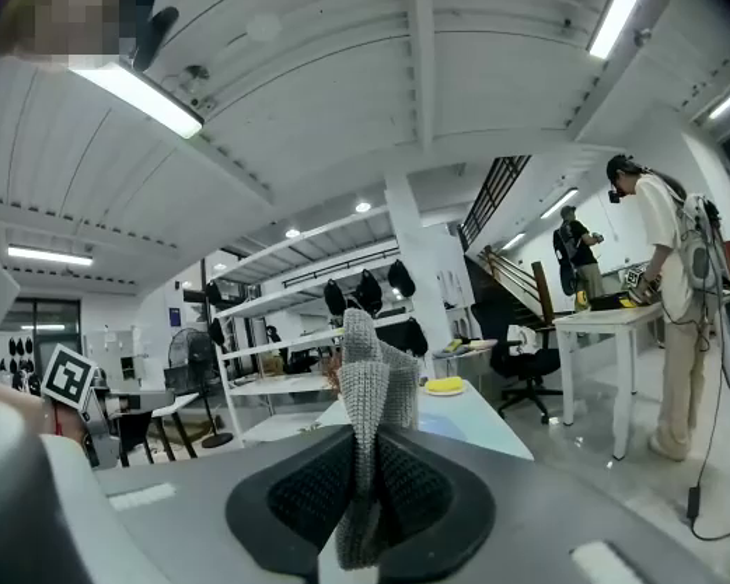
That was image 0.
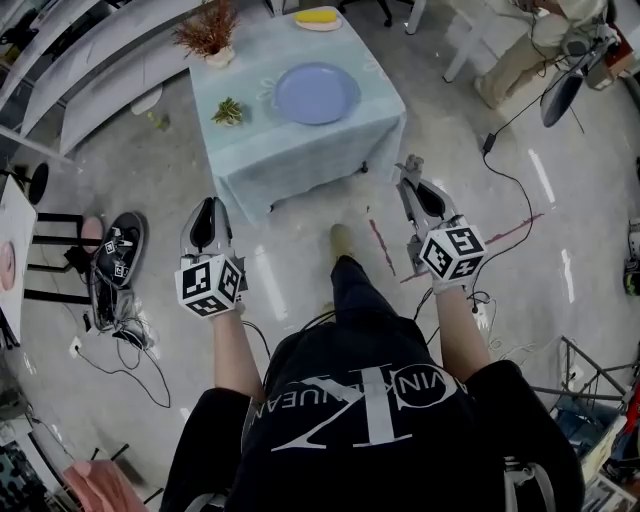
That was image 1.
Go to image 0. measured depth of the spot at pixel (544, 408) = 1.2 metres.
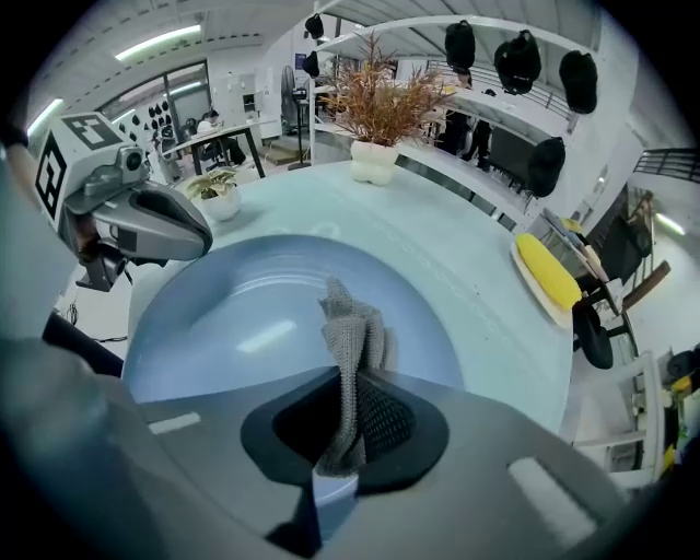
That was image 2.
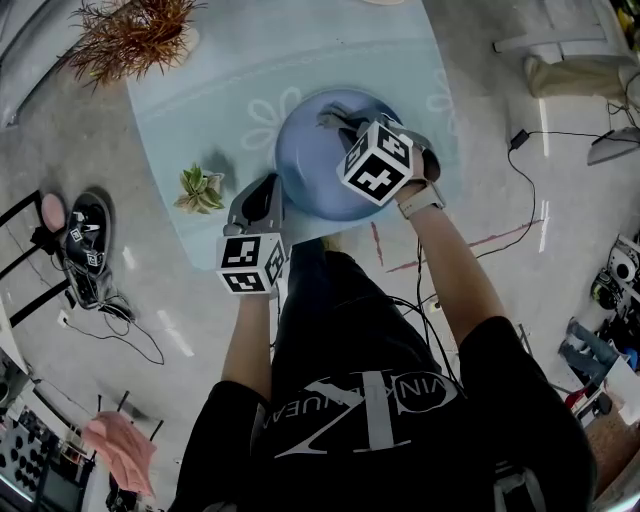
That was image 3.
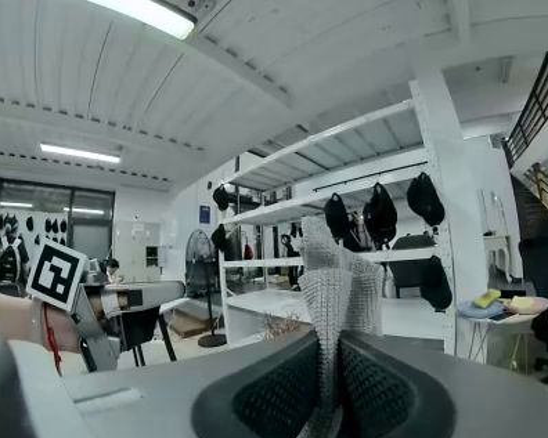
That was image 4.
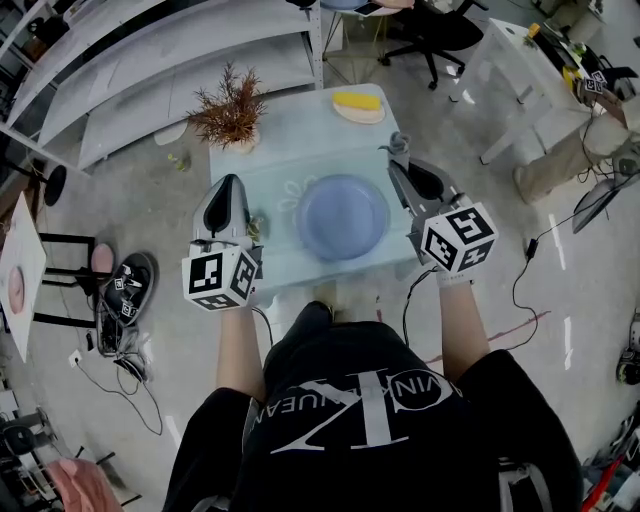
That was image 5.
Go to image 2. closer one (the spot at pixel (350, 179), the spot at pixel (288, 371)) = The spot at pixel (288, 371).
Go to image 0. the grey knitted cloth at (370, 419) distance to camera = 0.1 metres.
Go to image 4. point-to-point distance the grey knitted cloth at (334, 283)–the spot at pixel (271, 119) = 2.9 metres.
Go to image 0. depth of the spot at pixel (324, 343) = 3.1 metres.
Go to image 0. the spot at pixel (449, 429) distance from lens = 0.5 metres.
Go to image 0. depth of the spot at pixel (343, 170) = 2.4 metres.
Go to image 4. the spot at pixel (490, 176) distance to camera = 2.2 metres.
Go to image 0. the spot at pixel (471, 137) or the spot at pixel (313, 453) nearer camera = The spot at pixel (313, 453).
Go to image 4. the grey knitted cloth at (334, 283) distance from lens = 0.1 metres.
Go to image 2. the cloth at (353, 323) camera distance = 0.1 metres.
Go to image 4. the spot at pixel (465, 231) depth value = 0.9 metres.
